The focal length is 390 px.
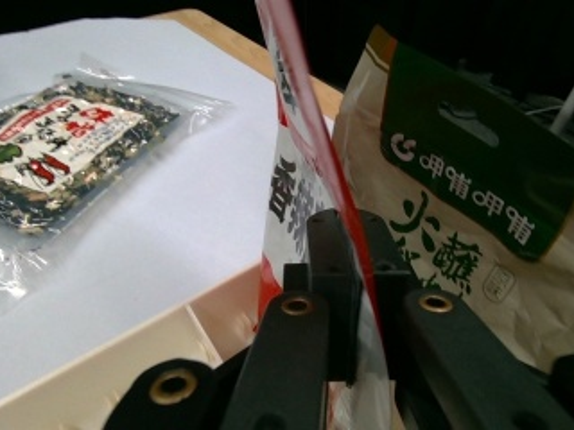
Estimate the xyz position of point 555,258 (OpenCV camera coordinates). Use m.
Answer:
(0.080, 0.013, 0.111)

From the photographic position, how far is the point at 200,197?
32.5 cm

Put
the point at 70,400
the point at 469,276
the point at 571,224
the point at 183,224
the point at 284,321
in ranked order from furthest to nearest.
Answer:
the point at 183,224 → the point at 70,400 → the point at 469,276 → the point at 571,224 → the point at 284,321

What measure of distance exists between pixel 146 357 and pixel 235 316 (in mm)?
51

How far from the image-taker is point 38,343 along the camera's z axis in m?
0.24

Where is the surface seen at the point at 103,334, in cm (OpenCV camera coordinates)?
(-11.1, 7.2, 24.1)

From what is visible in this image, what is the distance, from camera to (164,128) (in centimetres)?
37.4

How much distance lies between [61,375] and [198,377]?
0.15 metres

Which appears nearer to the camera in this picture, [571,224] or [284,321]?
[284,321]

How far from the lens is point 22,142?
1.129 ft

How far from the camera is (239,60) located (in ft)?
1.73

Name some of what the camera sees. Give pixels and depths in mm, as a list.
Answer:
- brown-and-green bag [503, 215]: 123 mm

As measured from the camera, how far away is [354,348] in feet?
0.26

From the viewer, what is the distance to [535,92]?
1.79 metres

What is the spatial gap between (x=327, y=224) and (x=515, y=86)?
2.16 metres

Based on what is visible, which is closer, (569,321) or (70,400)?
(569,321)

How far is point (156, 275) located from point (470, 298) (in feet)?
0.66

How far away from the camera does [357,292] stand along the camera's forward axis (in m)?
0.08
